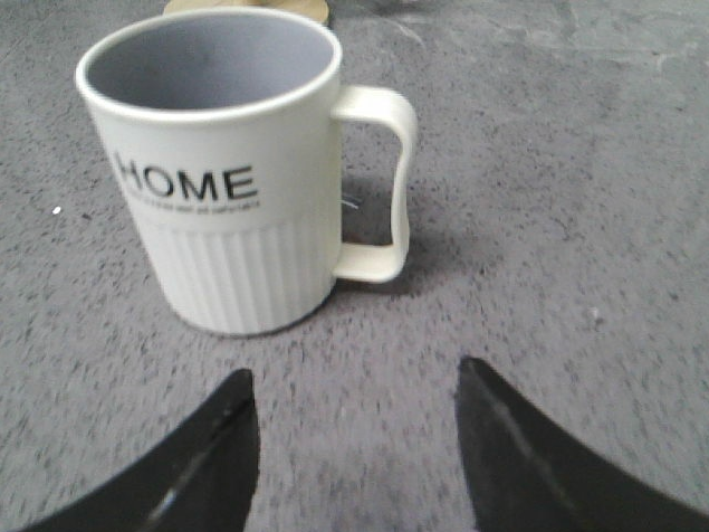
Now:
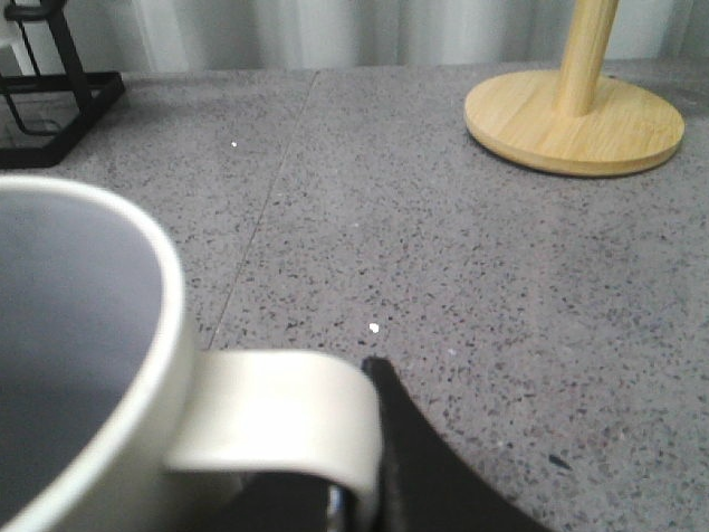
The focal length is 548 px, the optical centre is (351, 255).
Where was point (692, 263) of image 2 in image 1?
hidden
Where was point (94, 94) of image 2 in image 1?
out of view
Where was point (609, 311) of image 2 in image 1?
hidden
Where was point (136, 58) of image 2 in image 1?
out of view
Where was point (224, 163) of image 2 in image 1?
out of view
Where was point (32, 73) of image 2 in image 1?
out of view
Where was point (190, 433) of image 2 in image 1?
moved
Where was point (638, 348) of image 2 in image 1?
hidden
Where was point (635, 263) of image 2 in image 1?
hidden
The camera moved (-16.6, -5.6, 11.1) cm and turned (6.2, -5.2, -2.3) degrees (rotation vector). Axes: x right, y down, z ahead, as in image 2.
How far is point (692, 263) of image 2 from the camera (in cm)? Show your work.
In image 1: hidden, so can't triangulate
Depth by eye: about 24.1 cm
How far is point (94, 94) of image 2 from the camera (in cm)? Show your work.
In image 1: out of view, so can't triangulate
Depth by eye: about 41.7 cm
